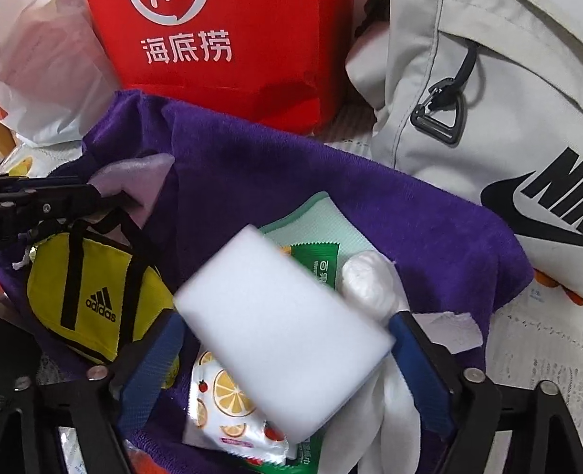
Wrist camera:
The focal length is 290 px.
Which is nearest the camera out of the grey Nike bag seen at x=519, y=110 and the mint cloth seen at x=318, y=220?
The grey Nike bag.
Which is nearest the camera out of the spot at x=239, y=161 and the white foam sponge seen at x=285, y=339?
The white foam sponge seen at x=285, y=339.
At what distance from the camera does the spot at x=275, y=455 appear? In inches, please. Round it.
4 in.
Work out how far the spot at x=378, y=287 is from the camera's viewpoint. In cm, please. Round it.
11 cm.
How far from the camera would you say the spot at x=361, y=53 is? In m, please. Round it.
0.18 m.
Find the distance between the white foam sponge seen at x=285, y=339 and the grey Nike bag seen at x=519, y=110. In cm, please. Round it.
17 cm.
